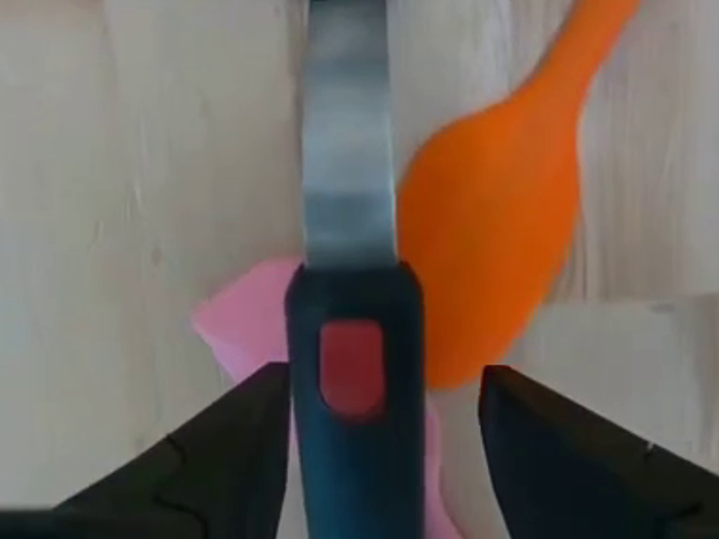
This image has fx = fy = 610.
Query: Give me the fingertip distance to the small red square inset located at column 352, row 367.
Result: About 0.008 metres
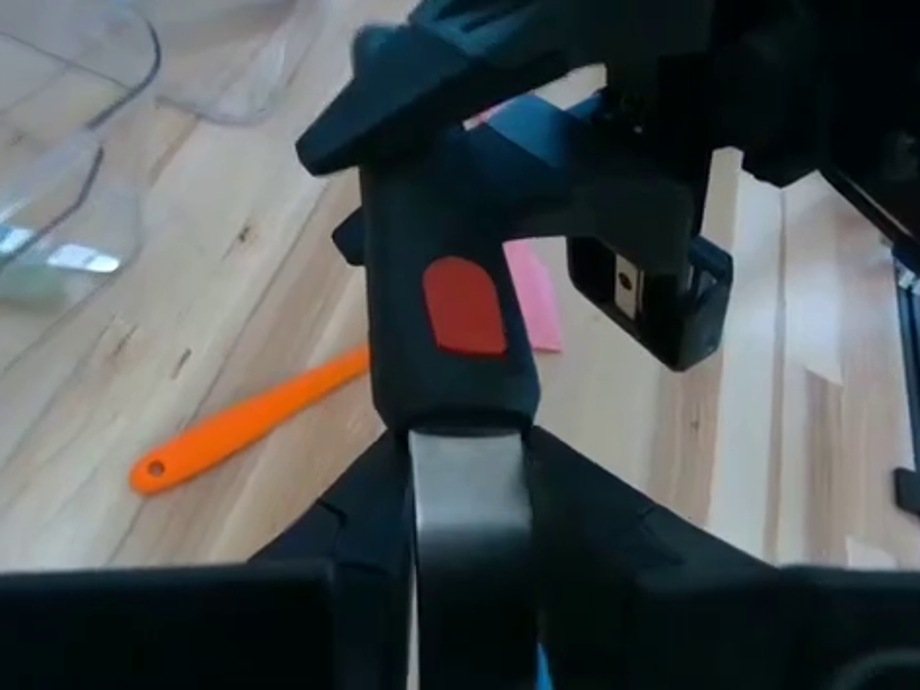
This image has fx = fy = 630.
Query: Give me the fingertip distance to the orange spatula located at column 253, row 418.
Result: About 0.182 metres
